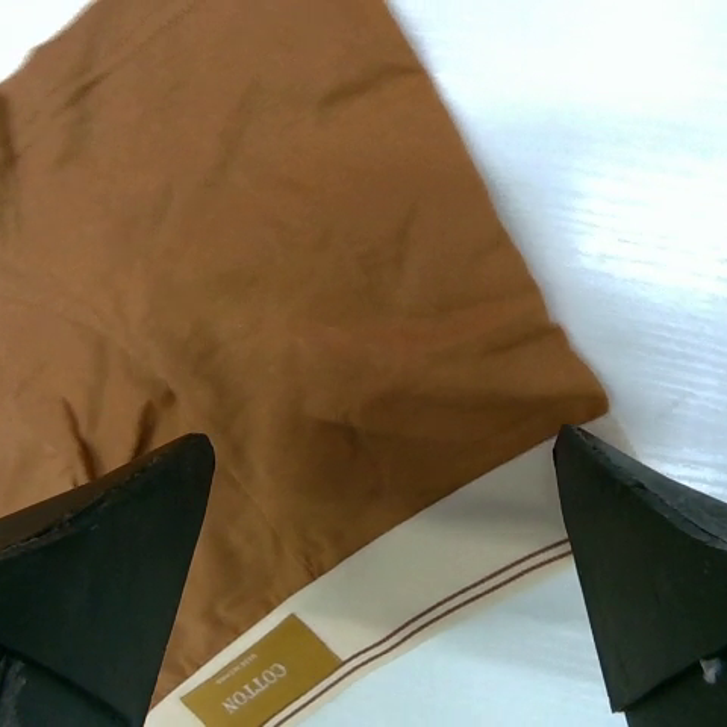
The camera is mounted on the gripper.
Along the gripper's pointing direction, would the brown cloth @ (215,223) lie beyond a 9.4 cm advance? No.
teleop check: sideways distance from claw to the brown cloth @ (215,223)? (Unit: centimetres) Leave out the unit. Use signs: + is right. -4.7
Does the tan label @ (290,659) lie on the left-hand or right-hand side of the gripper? left
